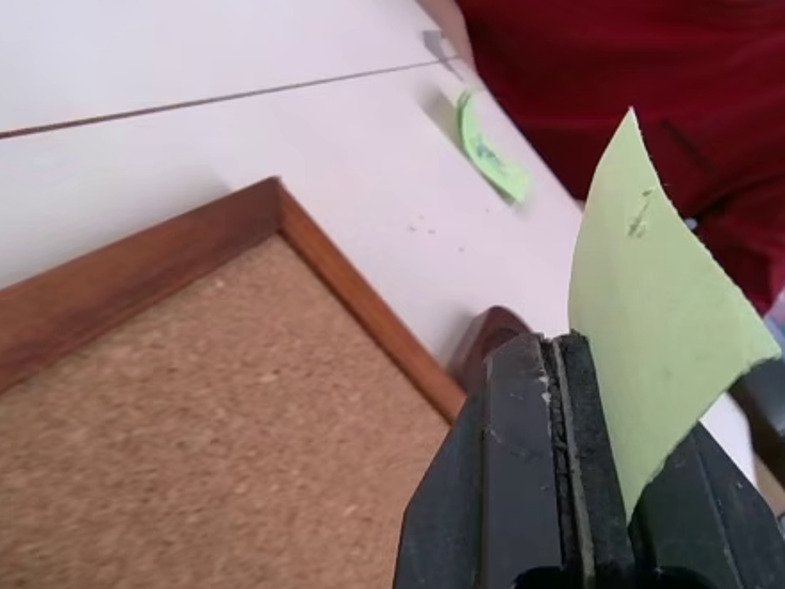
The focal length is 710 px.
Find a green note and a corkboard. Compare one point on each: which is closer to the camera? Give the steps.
Green note: at (505, 175), depth ≈ 49.8 cm
Corkboard: at (165, 522), depth ≈ 14.5 cm
Comparison: 14.5 < 49.8
Closer to the camera: corkboard
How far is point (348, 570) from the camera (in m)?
0.174
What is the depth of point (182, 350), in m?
0.174
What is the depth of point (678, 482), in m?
0.066
